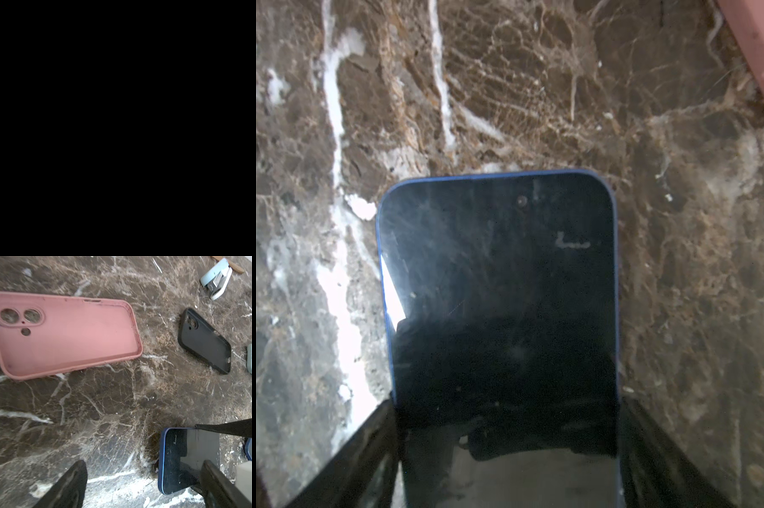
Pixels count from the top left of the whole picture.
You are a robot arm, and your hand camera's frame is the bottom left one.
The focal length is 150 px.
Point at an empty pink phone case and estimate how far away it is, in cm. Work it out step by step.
Pixel: (63, 334)
Endpoints: (57, 295), (72, 371)
Span in pixels = sqrt((72 - 57)^2 + (371 - 295)^2) = 77 px
Physical span: about 7.9 cm
Depth = focal length * physical span / span in pixels = 150 * 7.9 / 77 = 15.4 cm
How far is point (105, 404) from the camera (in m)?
0.18
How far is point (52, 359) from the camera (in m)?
0.15
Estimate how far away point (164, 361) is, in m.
0.24
